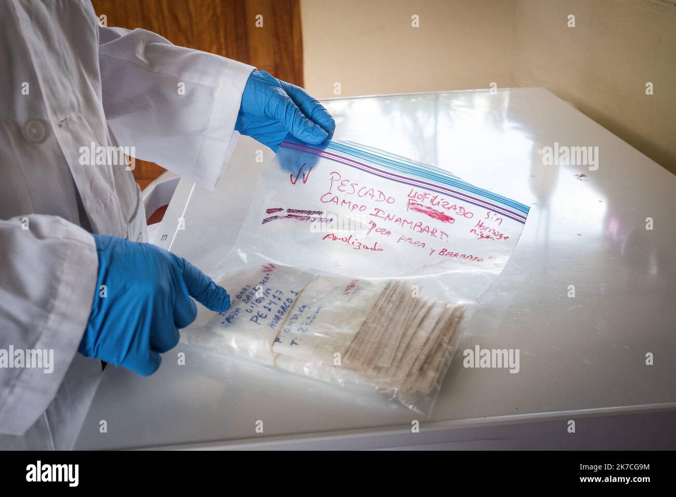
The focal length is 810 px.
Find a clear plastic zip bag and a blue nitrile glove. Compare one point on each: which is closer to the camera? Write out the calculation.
Clear plastic zip bag: pixel (362, 269), depth ≈ 77.1 cm
Blue nitrile glove: pixel (142, 303), depth ≈ 64.5 cm
Comparison: 64.5 < 77.1
Closer: blue nitrile glove
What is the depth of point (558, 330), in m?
0.706
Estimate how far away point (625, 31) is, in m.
1.096
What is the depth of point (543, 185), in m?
0.946
